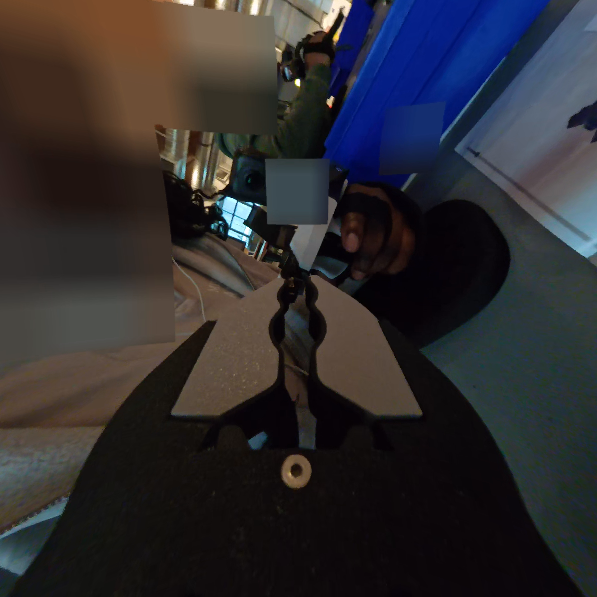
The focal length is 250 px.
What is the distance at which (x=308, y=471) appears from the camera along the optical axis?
5.0cm

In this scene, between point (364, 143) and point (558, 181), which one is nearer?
point (558, 181)

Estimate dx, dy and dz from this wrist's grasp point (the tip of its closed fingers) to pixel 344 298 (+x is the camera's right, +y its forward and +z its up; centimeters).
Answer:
(2.1, -3.7, -1.0)

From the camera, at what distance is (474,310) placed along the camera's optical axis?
0.578 ft

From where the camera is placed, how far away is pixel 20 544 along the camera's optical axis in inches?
5.07

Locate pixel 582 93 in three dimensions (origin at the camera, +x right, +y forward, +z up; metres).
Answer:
(0.186, 0.164, 0.134)

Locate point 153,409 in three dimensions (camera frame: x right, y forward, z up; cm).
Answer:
(-3.7, 6.4, -2.9)

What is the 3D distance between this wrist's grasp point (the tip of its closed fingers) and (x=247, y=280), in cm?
14.9

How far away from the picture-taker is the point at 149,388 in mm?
69

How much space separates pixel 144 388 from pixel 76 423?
0.145 metres

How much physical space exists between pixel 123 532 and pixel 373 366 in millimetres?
65

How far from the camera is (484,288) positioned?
0.171m

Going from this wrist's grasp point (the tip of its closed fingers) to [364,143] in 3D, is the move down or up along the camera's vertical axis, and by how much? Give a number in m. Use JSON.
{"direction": "up", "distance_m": 0.171}

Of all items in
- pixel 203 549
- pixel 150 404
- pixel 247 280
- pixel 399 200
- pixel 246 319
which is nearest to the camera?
pixel 203 549

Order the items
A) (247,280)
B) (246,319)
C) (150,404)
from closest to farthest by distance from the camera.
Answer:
(150,404) → (246,319) → (247,280)

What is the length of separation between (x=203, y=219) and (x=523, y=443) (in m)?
0.340

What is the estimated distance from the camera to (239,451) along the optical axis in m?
0.053

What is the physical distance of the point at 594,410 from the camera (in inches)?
4.34

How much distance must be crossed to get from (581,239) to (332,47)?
0.865m

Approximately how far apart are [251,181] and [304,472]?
9.50 inches

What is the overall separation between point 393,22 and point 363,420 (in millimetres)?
525

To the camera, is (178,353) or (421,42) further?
(421,42)

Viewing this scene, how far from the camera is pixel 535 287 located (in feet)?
0.490

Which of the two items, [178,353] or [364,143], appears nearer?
[178,353]

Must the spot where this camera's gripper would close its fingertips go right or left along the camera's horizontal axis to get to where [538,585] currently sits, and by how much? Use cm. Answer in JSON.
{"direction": "right", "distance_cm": 3.7}

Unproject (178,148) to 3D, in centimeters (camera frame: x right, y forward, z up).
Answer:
(-211.1, 441.2, 263.7)

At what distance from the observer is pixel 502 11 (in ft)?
0.697
